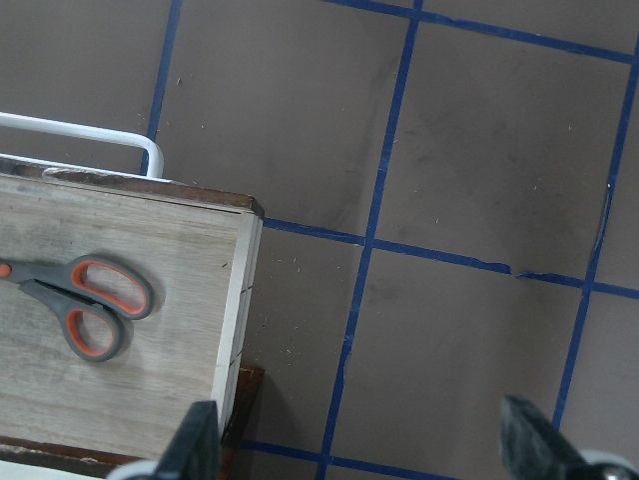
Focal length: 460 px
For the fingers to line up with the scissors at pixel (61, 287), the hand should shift 215 mm left.
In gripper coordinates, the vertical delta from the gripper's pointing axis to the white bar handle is 127 mm up.
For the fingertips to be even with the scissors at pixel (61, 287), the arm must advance 197 mm.
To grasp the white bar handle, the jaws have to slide left.
